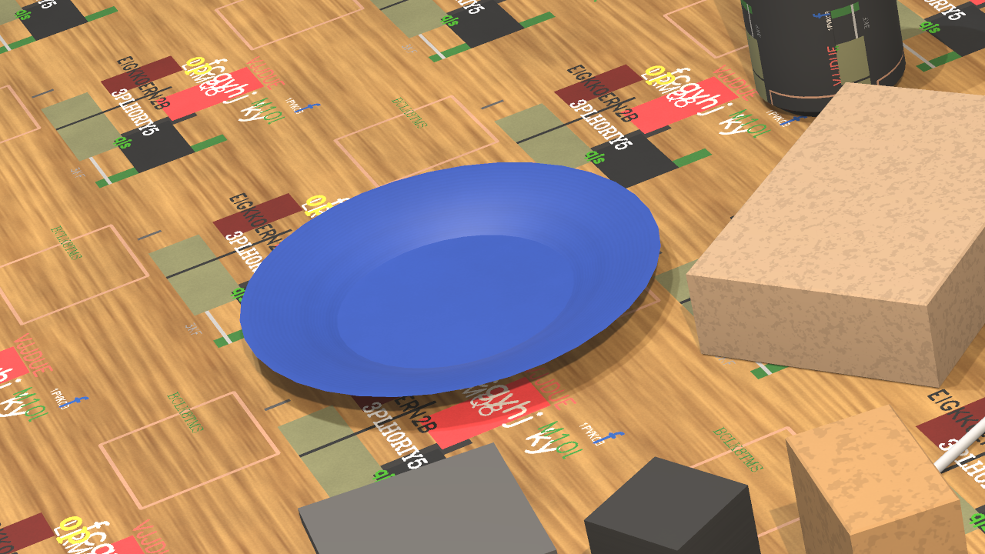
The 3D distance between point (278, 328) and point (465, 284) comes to 8 cm.
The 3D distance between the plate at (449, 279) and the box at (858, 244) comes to 19 cm.
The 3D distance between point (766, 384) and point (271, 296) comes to 22 cm.
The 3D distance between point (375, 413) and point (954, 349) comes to 23 cm.
